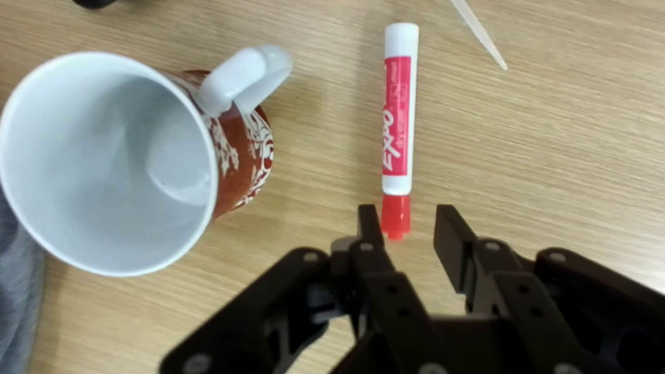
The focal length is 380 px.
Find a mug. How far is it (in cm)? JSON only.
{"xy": [137, 143], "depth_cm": 23.3}
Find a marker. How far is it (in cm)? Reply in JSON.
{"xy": [405, 78], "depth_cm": 18.6}
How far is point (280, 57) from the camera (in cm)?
15.6
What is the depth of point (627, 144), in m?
0.215
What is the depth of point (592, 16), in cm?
20.2
